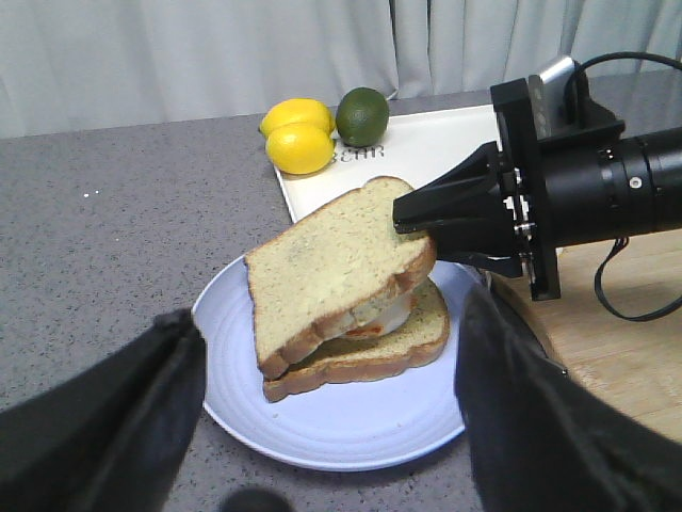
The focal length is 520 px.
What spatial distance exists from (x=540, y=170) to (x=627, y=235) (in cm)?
6.2

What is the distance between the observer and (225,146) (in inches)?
26.50

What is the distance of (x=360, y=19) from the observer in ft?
2.355

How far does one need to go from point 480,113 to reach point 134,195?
0.465 metres

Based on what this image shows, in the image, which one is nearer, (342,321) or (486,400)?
(486,400)

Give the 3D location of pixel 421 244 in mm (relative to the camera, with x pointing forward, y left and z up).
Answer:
(325, -50, -8)

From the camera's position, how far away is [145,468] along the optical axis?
0.277 ft

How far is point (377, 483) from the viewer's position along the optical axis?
30.9cm

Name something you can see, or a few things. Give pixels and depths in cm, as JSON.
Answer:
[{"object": "plate", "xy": [319, 416], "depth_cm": 34.0}, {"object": "lime", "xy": [362, 114], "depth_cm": 62.2}]

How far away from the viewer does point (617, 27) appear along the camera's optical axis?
826 millimetres

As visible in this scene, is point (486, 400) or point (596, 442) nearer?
point (596, 442)

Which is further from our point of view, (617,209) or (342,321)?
(342,321)

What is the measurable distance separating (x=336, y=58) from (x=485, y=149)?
1.631ft

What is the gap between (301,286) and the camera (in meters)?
0.353

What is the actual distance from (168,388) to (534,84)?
291 millimetres

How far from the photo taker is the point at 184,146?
0.675 meters

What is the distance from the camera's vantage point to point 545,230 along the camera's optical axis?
0.285m

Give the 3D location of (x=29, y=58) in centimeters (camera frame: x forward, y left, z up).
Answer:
(64.5, 38.3, 21.3)
